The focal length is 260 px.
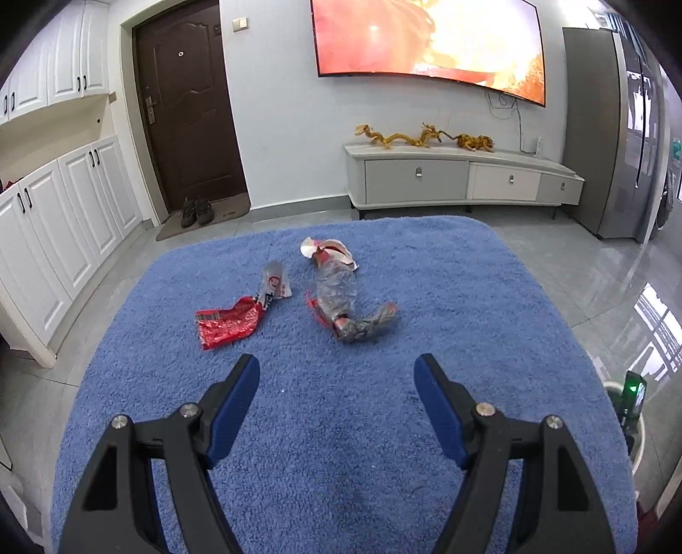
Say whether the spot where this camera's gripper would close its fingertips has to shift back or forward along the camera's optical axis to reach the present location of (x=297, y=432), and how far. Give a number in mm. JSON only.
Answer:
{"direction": "forward", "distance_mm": 38}

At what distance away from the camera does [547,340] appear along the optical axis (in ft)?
0.645

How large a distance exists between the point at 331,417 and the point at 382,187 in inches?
47.13

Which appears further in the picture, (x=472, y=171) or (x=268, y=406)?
(x=472, y=171)

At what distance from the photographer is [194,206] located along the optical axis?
1.662 m

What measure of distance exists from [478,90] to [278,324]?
5.730 ft

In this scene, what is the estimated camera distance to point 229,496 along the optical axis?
12.8cm

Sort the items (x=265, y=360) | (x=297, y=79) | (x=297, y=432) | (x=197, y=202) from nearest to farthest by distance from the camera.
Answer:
1. (x=297, y=432)
2. (x=265, y=360)
3. (x=297, y=79)
4. (x=197, y=202)

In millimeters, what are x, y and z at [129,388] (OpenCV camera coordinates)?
(-215, 104, 193)

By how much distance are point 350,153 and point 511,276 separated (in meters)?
1.062

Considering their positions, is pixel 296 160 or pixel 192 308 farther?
pixel 296 160

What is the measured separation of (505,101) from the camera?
3.623 ft

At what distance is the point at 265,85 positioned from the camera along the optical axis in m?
1.028

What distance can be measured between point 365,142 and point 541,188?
1.190 m

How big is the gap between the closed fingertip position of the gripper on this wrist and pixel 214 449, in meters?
0.081

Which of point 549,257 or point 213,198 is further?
point 213,198

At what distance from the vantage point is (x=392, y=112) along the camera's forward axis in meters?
1.180

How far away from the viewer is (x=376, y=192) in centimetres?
121.0

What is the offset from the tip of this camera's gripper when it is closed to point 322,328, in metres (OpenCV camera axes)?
(-0.014, 0.004, 0.113)

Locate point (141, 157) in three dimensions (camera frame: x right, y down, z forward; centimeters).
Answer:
(-156.8, -103.9, 146.3)

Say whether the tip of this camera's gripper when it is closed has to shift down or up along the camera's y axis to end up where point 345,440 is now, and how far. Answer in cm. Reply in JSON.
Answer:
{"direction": "down", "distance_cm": 7.3}

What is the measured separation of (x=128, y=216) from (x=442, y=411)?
232.9 centimetres

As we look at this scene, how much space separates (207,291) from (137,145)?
2111 mm

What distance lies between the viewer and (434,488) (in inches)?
4.95

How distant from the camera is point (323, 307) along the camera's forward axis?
230 millimetres

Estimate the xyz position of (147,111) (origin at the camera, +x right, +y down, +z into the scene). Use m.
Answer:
(-1.563, -1.445, 1.344)

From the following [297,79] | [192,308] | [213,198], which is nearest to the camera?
[192,308]
